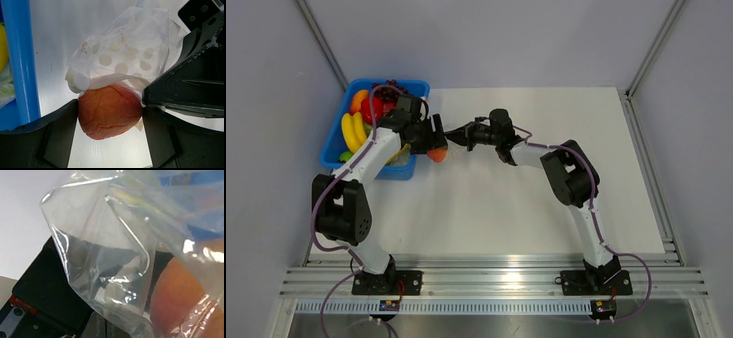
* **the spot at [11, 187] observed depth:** 59.5 cm
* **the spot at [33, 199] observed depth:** 60.7 cm
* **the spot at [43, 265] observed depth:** 22.6 cm
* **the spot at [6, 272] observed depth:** 68.9 cm
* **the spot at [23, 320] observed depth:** 20.4 cm
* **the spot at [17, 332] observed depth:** 19.8 cm
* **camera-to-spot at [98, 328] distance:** 11.4 cm
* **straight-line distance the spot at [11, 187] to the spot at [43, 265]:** 41.4 cm
